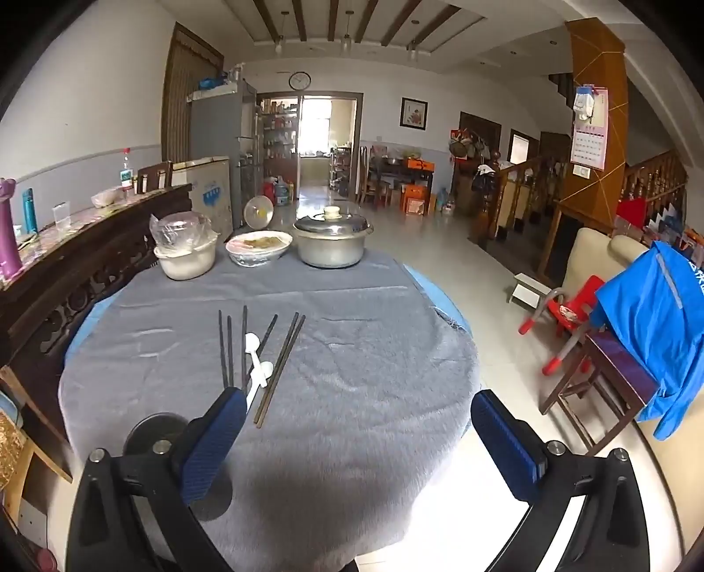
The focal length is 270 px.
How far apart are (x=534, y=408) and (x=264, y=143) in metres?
4.925

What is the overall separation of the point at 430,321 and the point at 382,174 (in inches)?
161.42

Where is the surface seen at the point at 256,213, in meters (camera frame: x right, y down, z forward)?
(-1.035, -1.000, 2.535)

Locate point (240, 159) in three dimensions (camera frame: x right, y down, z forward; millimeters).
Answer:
(-1317, -1718, 2518)

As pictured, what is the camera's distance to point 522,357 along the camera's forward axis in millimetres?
1334

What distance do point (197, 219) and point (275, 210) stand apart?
11.616 ft

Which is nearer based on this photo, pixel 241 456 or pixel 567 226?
pixel 241 456

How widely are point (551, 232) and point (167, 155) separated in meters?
3.608

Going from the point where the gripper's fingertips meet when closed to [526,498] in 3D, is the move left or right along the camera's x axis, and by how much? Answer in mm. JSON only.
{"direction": "right", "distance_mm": 52}

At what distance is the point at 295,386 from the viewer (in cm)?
36.1

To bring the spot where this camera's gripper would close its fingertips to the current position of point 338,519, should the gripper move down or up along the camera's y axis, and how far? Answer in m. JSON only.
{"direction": "down", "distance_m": 0.173}

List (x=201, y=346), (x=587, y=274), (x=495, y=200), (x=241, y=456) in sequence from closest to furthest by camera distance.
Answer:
(x=241, y=456), (x=201, y=346), (x=587, y=274), (x=495, y=200)

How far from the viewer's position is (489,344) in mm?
1436

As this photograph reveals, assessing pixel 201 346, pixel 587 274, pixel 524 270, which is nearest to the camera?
pixel 201 346

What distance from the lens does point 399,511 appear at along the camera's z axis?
8.98 inches

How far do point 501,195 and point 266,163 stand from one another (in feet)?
12.278

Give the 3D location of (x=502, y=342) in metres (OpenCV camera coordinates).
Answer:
(0.877, 0.195, 1.451)

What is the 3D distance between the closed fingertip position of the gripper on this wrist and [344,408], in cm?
22.7

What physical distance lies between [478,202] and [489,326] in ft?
11.194

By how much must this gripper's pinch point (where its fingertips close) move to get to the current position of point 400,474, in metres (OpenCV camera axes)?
(0.048, 0.147, 0.132)

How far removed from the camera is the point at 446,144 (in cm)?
413.2

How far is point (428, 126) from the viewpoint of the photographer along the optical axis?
3.923 m

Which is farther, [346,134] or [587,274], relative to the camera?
[346,134]

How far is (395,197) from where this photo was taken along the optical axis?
14.222 feet

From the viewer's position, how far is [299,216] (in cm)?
348.7

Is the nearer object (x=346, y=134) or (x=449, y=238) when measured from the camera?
(x=449, y=238)

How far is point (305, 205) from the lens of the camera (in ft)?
13.354
